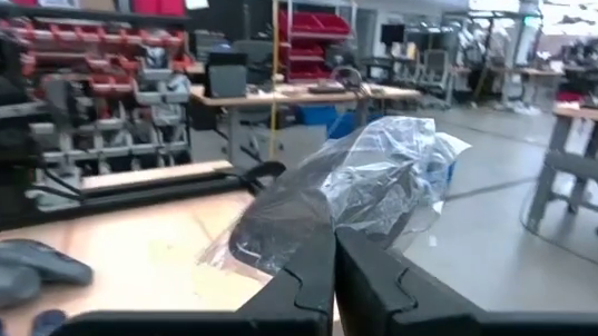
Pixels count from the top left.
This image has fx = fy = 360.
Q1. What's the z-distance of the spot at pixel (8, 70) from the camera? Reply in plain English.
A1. Measured from the camera, the spot at pixel (8, 70) is 38 centimeters away.

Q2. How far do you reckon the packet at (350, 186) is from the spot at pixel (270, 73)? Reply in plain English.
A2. The packet at (350, 186) and the spot at pixel (270, 73) are 260 centimeters apart.

